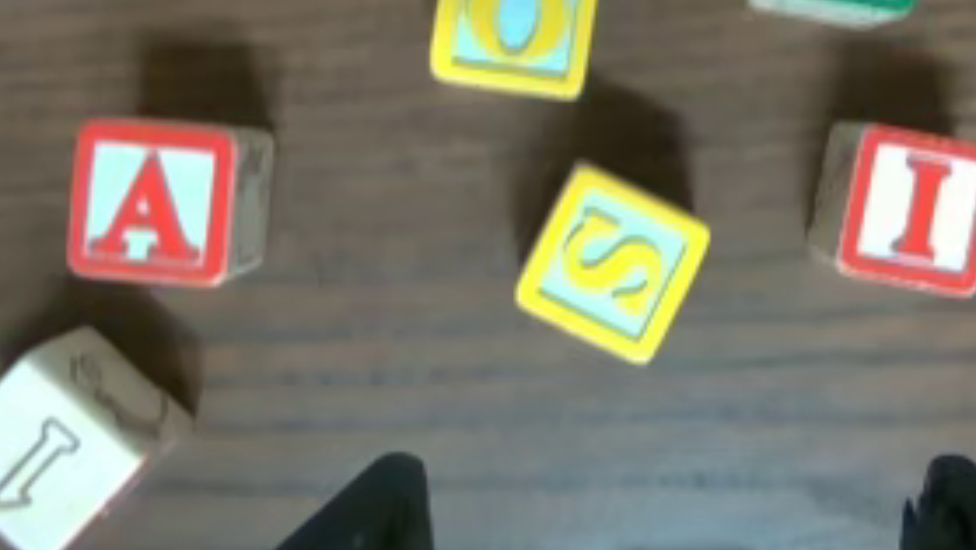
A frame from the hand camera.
Question: Camera distance of the wooden cube seen at (75, 422)?
Answer: about 21 cm

Question: How wide is the yellow cube seen at (610, 271), so I know how far to open the claw?
Answer: about 3 cm

Question: What's the depth of the yellow cube seen at (610, 271) in this frame?
Answer: about 22 cm

